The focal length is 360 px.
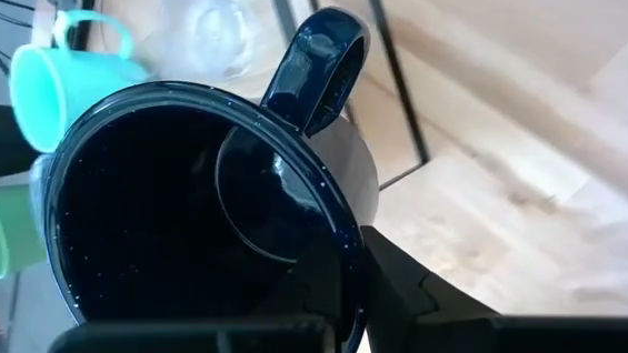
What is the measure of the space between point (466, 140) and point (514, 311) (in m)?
0.175

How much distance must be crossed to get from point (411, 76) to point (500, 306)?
0.248m

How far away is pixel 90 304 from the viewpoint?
114 mm

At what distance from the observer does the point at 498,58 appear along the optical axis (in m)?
0.318

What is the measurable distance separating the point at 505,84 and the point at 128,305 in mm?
330

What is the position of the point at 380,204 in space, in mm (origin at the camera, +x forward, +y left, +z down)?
(402, -75, 32)

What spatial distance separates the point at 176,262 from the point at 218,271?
0.054ft

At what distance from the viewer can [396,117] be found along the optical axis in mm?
375

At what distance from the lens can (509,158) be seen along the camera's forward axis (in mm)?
327

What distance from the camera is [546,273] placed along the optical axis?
32.7 cm

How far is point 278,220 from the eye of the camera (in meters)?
0.152

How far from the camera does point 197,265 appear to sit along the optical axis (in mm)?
142

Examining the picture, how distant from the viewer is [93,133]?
0.101m

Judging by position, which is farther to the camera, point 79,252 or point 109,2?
point 109,2

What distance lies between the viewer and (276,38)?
0.859ft

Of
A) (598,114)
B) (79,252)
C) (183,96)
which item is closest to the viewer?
(183,96)

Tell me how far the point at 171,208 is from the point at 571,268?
343mm

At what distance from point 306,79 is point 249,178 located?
6.1 cm

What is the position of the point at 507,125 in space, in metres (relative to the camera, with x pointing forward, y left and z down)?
(0.323, -0.175, -0.046)

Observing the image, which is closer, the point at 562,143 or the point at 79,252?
the point at 79,252

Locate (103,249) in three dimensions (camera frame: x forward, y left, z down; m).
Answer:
(0.123, 0.072, 0.025)

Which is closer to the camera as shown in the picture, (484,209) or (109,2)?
(484,209)

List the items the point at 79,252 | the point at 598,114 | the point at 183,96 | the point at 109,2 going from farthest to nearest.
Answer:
the point at 109,2
the point at 598,114
the point at 79,252
the point at 183,96
